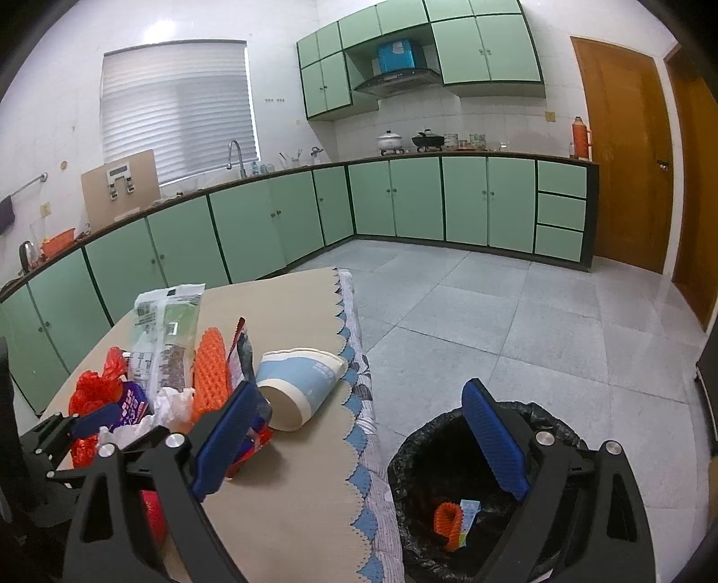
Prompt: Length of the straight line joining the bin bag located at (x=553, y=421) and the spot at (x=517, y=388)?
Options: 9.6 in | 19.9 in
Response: 19.9 in

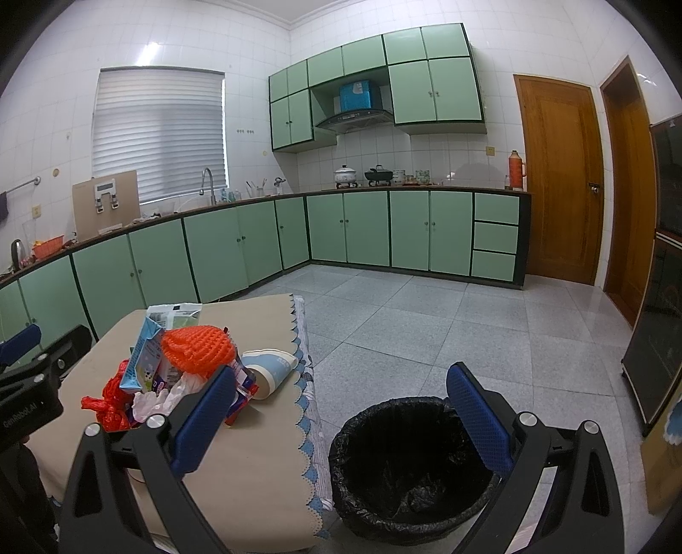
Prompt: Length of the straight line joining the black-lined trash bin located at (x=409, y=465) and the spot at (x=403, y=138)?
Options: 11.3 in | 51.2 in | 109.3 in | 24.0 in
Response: 109.3 in

